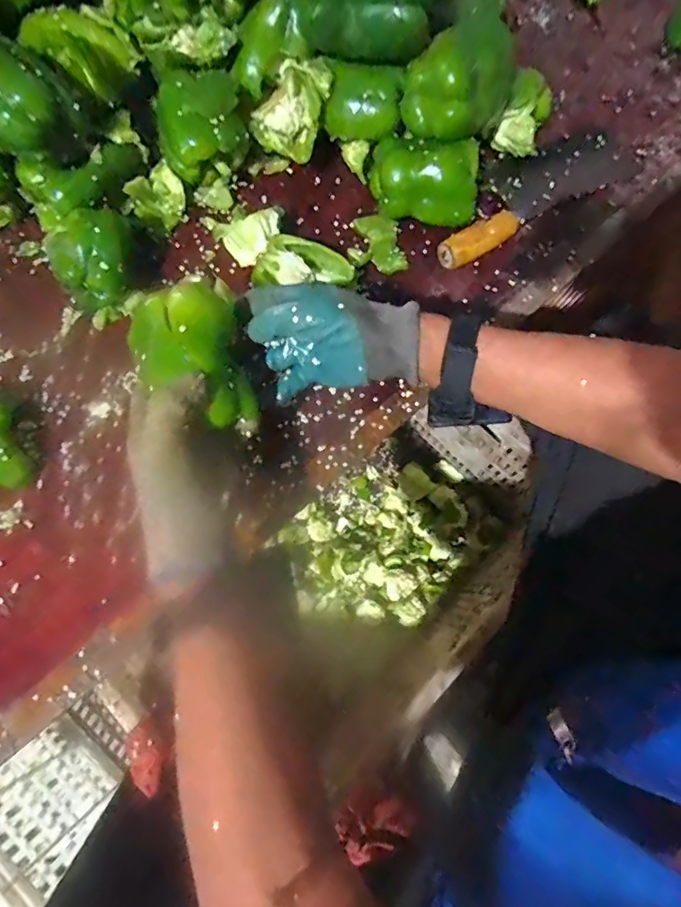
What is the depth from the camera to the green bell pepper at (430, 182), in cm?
49.6
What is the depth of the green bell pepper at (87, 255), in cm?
47.9
